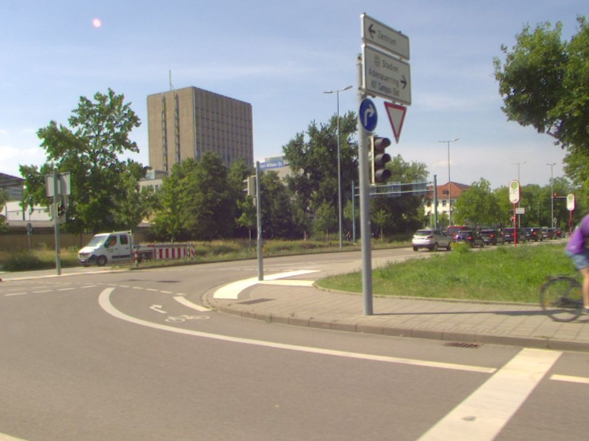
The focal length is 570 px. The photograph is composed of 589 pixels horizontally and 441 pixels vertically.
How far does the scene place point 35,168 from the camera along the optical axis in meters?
50.7

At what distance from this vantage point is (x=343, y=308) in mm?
11421

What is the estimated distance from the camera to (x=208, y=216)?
6686cm

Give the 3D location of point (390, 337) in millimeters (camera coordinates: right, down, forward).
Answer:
(1523, 1788, 8956)

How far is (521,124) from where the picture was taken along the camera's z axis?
25328mm

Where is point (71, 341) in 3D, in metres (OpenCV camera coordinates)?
(-3.53, 1.84, 8.98)

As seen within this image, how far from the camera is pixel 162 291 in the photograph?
1586 cm

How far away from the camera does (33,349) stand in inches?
321

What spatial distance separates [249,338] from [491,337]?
3.72 meters

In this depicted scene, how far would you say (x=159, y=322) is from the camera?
10926 millimetres

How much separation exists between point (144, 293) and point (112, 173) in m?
40.8

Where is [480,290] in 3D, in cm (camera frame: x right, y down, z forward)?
(412, 150, 1254)

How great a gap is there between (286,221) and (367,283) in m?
63.5

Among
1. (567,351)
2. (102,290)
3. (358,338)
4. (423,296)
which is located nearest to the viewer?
(567,351)

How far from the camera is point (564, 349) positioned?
304 inches

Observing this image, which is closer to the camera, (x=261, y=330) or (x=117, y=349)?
(x=117, y=349)

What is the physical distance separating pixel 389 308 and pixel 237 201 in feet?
193

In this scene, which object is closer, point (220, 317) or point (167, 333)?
point (167, 333)

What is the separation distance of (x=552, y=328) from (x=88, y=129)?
54.8 metres

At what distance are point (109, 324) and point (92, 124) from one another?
50.0 metres

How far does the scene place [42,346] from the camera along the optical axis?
8.47m

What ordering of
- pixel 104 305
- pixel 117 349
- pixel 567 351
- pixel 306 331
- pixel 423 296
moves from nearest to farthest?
pixel 567 351
pixel 117 349
pixel 306 331
pixel 423 296
pixel 104 305

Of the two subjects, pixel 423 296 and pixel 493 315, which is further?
pixel 423 296
